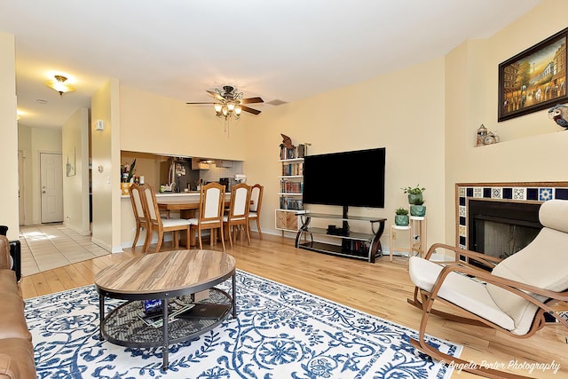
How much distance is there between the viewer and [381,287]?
2.73 m

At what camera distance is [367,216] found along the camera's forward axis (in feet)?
14.0

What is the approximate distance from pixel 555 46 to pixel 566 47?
0.41 ft

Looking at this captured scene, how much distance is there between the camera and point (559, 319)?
145 cm

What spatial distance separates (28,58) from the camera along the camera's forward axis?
3465 millimetres

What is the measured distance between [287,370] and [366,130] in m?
3.58

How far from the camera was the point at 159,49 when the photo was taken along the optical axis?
127 inches

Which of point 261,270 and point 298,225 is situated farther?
point 298,225

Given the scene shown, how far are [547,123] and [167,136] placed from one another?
16.7 feet

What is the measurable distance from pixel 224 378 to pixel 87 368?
770 millimetres

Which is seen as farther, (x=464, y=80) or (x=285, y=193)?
(x=285, y=193)

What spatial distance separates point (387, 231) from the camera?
13.4ft

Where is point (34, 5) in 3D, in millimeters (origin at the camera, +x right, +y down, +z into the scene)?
(-2220, -1632, 2457)

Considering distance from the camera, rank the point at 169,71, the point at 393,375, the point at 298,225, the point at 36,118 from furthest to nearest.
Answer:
the point at 36,118, the point at 298,225, the point at 169,71, the point at 393,375

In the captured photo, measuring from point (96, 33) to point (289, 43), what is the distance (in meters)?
2.04

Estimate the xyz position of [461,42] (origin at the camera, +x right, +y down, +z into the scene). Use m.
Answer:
(2.04, -1.69, 3.18)

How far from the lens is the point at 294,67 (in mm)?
3754

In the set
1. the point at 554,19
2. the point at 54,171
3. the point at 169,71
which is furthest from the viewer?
the point at 54,171

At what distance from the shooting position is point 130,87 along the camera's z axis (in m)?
4.44

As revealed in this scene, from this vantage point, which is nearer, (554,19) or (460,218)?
(554,19)

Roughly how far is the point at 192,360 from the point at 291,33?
119 inches

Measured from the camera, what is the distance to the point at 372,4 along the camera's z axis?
2463 millimetres

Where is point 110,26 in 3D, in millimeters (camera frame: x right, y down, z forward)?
(-1734, -1632, 2764)
